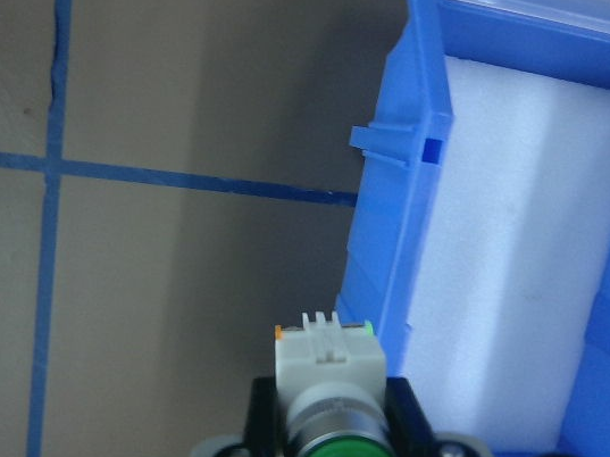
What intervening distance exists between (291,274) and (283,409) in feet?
0.726

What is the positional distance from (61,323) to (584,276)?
1.224 feet

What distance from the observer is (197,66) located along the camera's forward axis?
333 millimetres

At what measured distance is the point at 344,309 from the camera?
343mm

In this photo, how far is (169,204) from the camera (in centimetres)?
34.8

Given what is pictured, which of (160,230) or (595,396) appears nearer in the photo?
(160,230)

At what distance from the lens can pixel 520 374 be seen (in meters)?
0.401

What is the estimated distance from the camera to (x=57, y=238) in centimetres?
34.4

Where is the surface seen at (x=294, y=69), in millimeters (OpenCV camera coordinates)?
(-7, -104, 341)

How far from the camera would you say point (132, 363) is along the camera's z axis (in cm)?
36.8

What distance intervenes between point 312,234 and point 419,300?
3.56 inches

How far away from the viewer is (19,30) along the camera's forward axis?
0.316 m

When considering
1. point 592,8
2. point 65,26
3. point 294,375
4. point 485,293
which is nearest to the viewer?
point 294,375

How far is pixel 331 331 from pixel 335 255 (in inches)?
8.06

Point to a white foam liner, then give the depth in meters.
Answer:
(503, 249), 0.378 meters

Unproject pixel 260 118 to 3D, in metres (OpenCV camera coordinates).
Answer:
(-0.029, -0.072, 0.344)

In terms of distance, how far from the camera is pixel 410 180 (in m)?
0.244

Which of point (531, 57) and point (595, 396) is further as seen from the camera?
point (595, 396)
